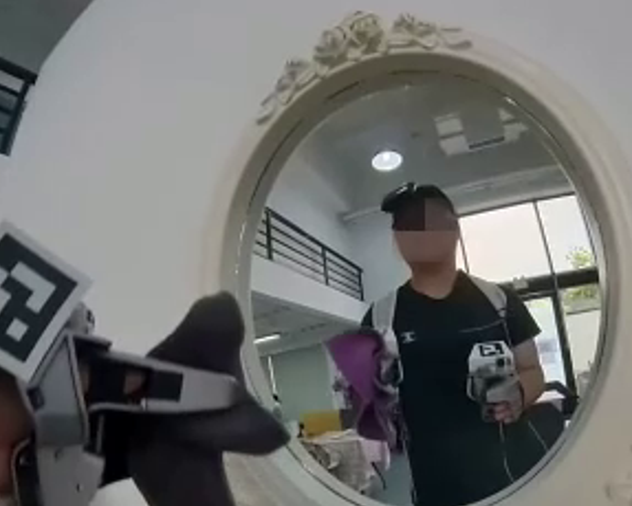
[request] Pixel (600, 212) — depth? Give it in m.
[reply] about 0.260 m
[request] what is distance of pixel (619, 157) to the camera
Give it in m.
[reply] about 0.254 m
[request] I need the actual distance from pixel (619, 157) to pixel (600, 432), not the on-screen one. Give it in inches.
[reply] about 10.6 in
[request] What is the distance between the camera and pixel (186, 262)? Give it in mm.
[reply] about 505 mm
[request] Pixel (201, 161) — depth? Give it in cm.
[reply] about 54.8 cm
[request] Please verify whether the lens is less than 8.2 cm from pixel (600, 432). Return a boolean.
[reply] false
